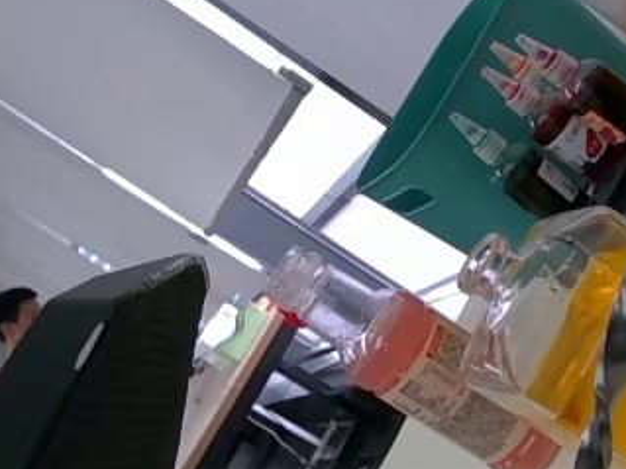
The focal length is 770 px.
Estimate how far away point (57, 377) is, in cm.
6.4
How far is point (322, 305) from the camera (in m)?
0.437
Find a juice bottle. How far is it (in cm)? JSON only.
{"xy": [399, 352], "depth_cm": 42.9}
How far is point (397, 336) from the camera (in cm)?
43.1
